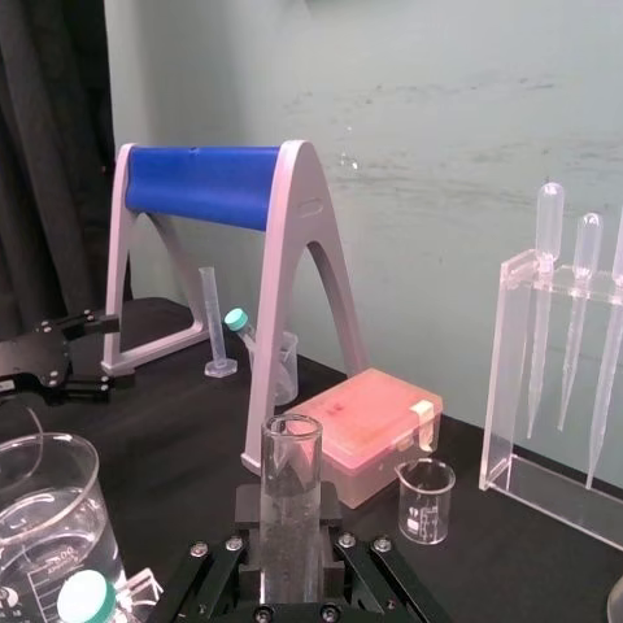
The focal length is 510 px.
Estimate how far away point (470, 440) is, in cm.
46.5
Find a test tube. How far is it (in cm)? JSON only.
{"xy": [292, 438], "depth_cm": 14.2}
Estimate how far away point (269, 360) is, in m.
0.426
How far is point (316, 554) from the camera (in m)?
0.145
